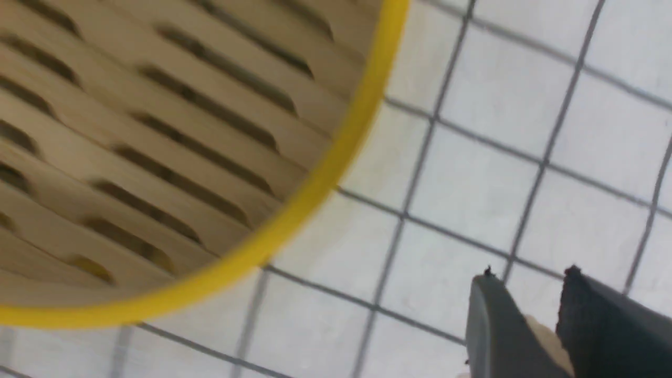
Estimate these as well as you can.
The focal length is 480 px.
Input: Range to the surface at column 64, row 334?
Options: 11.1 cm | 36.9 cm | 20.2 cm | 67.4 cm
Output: 20.2 cm
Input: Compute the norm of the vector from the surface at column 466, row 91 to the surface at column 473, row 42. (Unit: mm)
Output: 19 mm
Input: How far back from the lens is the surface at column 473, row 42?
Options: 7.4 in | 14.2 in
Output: 7.4 in
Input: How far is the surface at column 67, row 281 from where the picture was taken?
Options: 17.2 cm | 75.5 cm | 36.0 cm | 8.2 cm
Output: 17.2 cm
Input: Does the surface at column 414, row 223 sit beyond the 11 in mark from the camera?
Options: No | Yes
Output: No
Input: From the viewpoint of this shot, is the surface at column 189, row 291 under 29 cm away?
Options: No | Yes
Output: Yes
